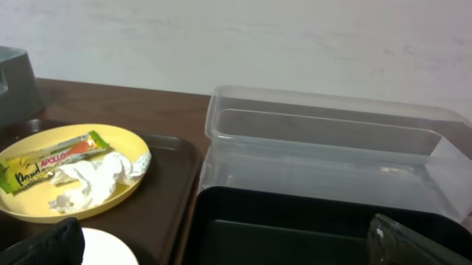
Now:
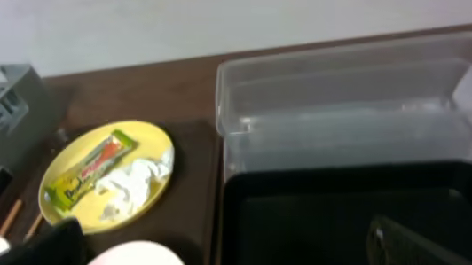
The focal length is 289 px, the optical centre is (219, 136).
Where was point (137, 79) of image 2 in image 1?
[127, 97]
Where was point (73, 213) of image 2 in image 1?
[17, 197]
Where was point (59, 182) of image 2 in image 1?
[14, 161]
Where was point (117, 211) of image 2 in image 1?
[71, 204]
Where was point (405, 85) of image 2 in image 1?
[383, 147]
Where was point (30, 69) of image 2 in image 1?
[25, 54]
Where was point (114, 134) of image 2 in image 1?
[90, 134]
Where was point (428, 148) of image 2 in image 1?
[406, 199]
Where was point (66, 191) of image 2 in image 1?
[17, 174]
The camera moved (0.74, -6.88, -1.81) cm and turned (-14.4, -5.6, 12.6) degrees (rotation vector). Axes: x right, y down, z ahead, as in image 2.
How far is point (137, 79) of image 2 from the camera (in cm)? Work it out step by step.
Match in image 1: (127, 97)
Lens distortion: small
With the camera's turn undone = (127, 97) rotated by (14.4, 5.6, -12.6) degrees = (138, 41)
Parallax in y = 41 - 79 = -38 px
Pixels from centre = 41 - 136 = -95 px
Depth = (focal length × move down - pixels from centre × move ahead) / parallax = (289 × (-6.88) - (-95) × (-1.81)) / (-38) = (-1988.32 - 171.95) / (-38) = -2160.27 / (-38) = 56.8 cm
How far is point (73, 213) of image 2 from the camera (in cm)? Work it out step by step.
Match in image 1: (17, 197)
Lens distortion: small
With the camera's turn undone = (17, 197) rotated by (14.4, 5.6, -12.6) degrees = (71, 158)
Parallax in y = 158 - 213 = -55 px
Pixels from centre = 158 - 136 = 22 px
Depth = (focal length × move down - pixels from centre × move ahead) / parallax = (289 × (-6.88) - 22 × (-1.81)) / (-55) = (-1988.32 - (-39.82)) / (-55) = -1948.5 / (-55) = 35.4 cm
